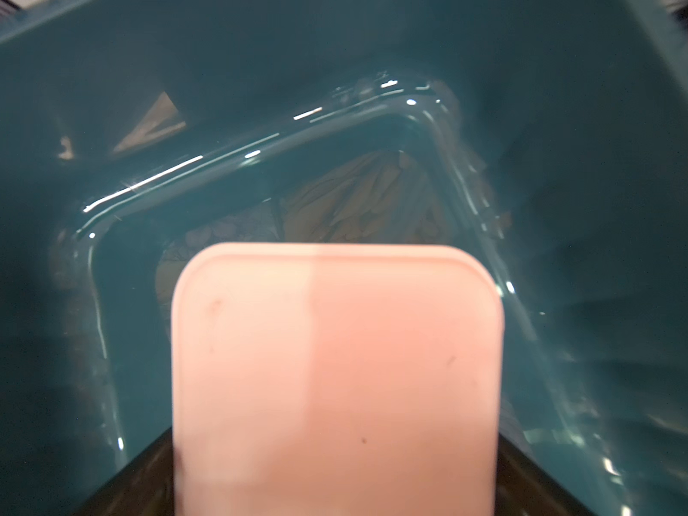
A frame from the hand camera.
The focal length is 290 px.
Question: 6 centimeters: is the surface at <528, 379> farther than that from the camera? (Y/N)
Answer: Y

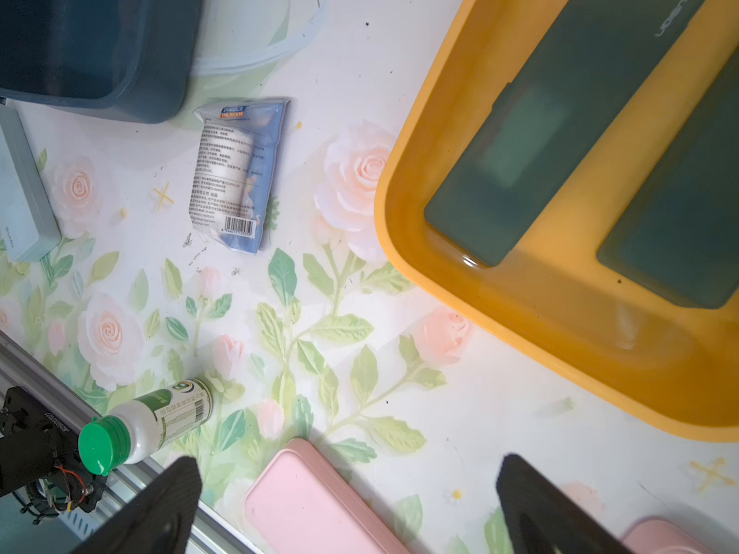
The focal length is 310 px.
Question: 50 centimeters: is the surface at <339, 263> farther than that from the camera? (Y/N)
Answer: N

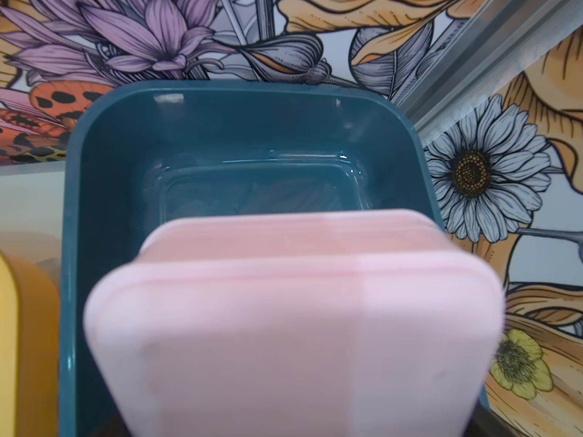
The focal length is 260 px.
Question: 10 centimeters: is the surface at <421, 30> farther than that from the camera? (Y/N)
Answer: Y

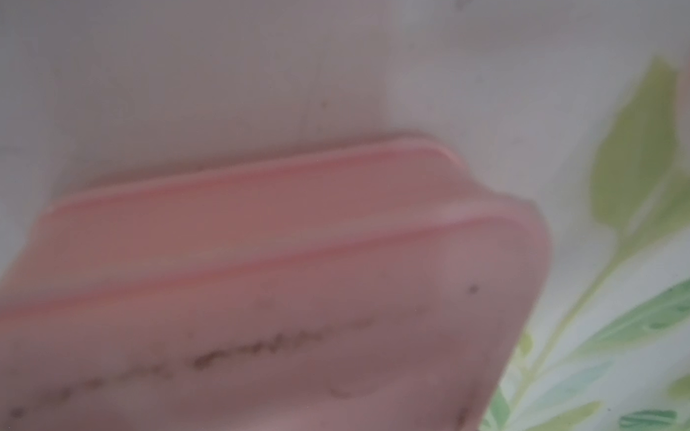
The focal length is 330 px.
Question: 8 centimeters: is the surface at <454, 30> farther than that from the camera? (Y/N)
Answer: N

